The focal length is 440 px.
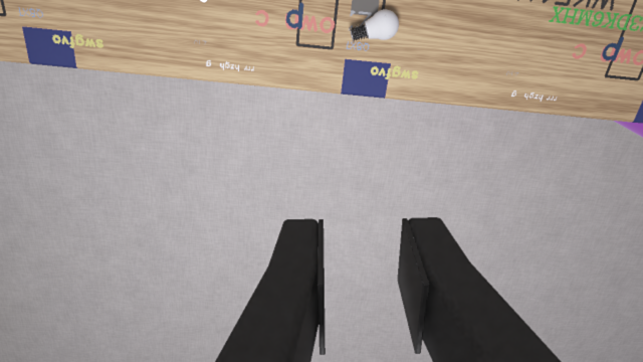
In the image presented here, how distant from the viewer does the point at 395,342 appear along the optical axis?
151.5 centimetres

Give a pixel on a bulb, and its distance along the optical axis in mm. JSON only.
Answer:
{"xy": [377, 27], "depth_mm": 361}

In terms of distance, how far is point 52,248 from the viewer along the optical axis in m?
1.335

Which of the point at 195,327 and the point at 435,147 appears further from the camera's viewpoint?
the point at 195,327

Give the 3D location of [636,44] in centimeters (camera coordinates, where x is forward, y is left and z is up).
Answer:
(38.8, -28.0, 12.1)

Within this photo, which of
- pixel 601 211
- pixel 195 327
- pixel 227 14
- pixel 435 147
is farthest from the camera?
pixel 195 327

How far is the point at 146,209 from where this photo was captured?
127.2cm

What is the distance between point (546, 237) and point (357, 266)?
57.6 centimetres

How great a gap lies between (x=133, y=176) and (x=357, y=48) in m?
1.009

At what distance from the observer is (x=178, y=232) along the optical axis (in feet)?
4.292

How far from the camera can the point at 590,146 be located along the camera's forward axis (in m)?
1.182

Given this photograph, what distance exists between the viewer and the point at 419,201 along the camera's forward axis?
126.0 centimetres

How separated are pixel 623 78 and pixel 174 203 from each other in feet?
3.682

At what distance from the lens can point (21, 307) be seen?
4.728 ft

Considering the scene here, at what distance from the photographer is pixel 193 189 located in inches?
48.88

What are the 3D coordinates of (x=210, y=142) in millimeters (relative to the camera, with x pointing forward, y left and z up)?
(1176, 299, 104)

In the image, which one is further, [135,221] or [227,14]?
[135,221]

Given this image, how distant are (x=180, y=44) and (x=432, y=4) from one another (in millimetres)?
222
